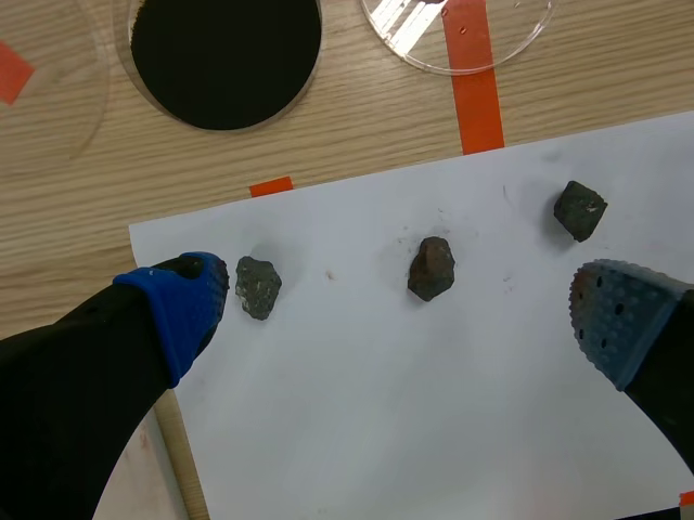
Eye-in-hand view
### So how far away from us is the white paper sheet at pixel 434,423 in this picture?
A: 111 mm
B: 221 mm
B

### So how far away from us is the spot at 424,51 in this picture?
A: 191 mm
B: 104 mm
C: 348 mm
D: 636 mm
A

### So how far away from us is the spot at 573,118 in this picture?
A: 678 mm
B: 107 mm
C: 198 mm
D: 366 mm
C

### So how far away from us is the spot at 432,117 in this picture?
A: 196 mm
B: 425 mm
A

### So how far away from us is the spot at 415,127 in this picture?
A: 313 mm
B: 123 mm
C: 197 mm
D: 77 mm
C

